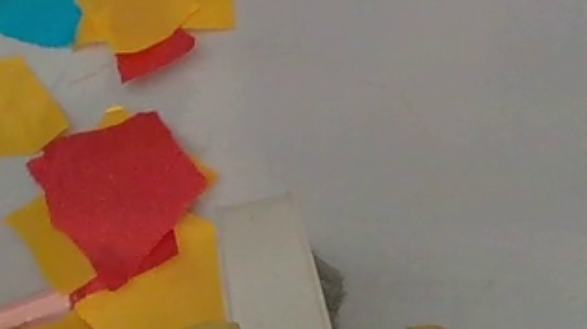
If the rule is 'grab the red scrap seen at (116,180) unless it is closer to the camera than the white-backed brush seen at (281,313)', should the red scrap seen at (116,180) be grabbed?

Yes

If the white-backed brush seen at (281,313) slides left in the image, does the sideways gap between it and the red scrap seen at (116,180) get smaller?

Yes

